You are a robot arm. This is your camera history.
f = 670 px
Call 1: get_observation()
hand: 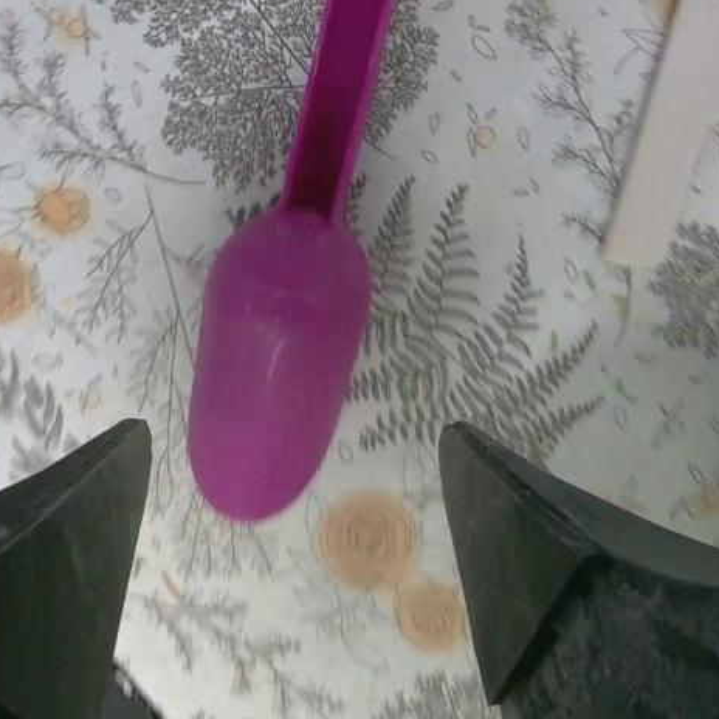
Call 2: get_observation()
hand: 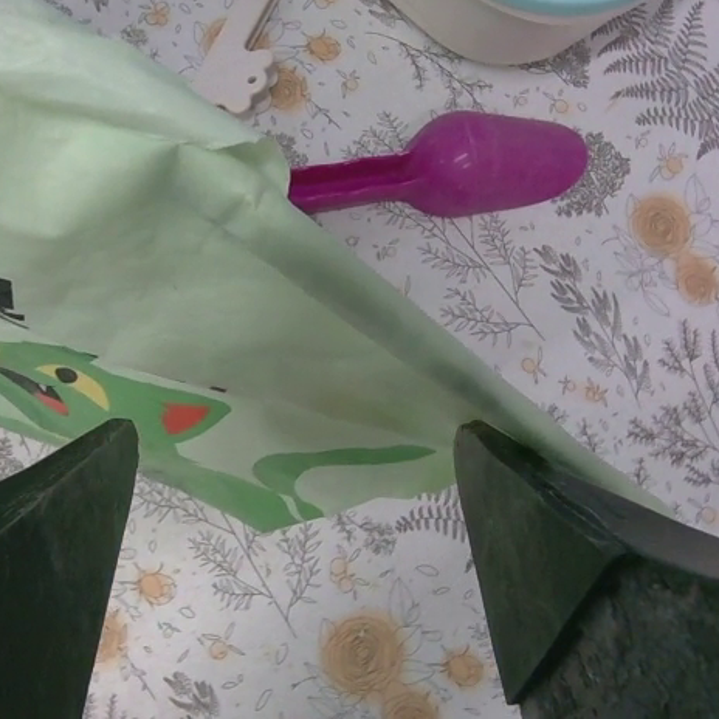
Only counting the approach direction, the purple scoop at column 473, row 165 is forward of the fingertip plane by 9.2 inches.
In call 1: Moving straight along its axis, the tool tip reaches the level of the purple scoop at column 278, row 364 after 2.3 inches.
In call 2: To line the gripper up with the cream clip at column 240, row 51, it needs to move 1.3 inches to the left.
